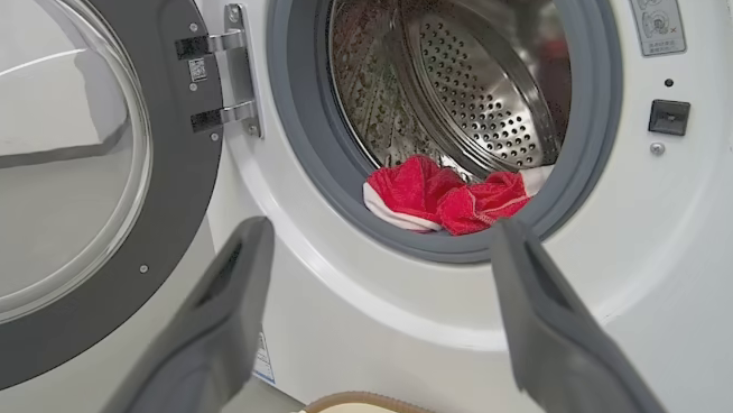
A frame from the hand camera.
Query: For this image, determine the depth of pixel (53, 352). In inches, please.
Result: 19.3 inches
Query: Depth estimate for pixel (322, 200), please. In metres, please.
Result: 0.563 metres
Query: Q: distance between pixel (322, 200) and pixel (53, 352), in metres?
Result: 0.274 metres
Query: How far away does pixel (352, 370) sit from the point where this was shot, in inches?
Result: 24.5 inches
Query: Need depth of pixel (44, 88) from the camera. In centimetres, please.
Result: 41.8 centimetres
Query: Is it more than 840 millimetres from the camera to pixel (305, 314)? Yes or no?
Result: No
